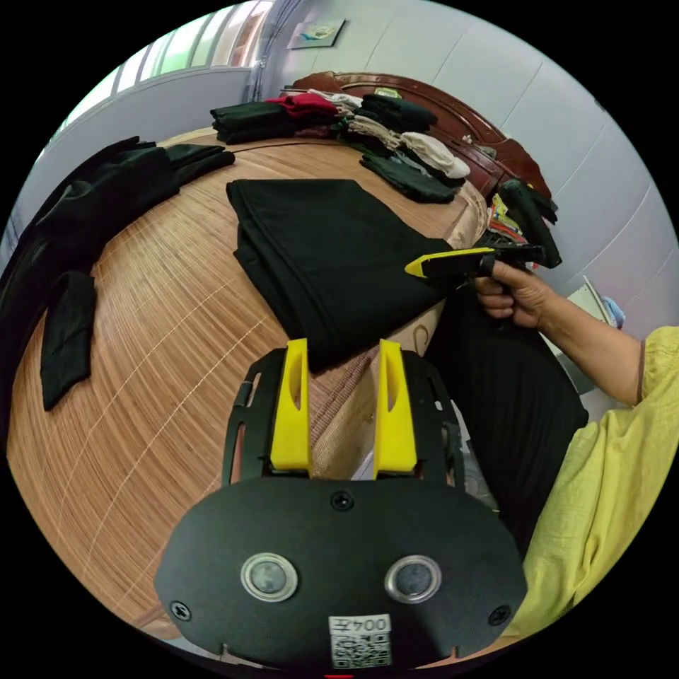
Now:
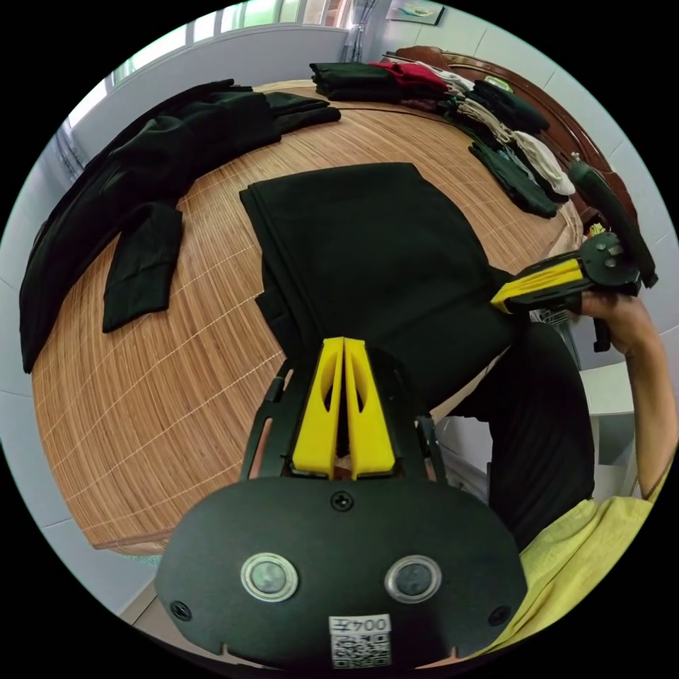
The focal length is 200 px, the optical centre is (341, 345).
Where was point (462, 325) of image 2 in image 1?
[367, 314]
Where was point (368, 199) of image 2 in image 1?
[251, 224]
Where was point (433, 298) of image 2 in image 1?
[328, 297]
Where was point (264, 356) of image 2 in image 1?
[177, 401]
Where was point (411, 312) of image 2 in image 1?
[306, 316]
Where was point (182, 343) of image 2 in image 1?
[106, 406]
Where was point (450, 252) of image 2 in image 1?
[340, 250]
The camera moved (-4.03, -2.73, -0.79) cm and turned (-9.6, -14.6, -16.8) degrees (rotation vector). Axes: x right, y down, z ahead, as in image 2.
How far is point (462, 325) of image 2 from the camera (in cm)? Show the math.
In image 1: (367, 314)
Lens distortion: too large to triangulate
Depth by eye ≈ 19.2 cm
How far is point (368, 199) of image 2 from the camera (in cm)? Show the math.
In image 1: (251, 224)
Lens distortion: too large to triangulate
Depth by eye ≈ 19.9 cm
